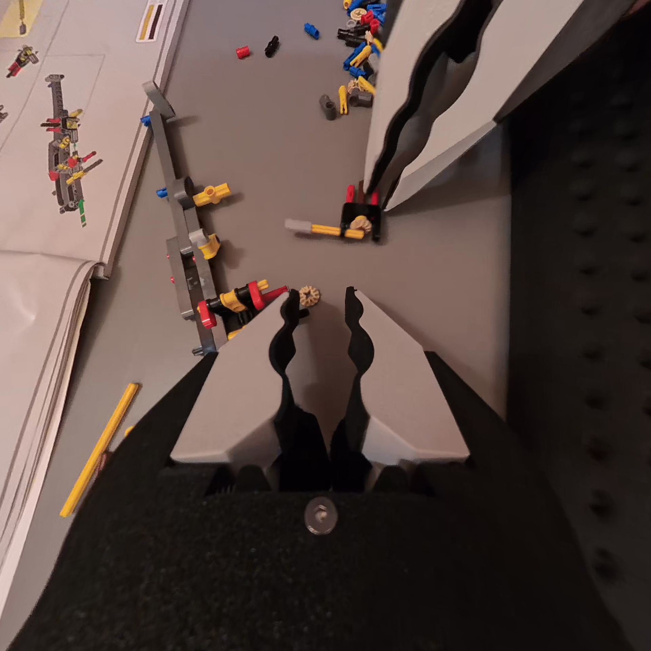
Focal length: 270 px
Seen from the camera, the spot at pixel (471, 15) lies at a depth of 12.0 cm.
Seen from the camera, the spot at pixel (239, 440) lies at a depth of 6.6 cm.
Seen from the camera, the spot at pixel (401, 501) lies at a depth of 5.2 cm.
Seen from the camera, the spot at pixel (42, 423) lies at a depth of 15.1 cm.
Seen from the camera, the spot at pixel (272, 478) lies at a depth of 13.9 cm.
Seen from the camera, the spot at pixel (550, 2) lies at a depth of 9.9 cm.
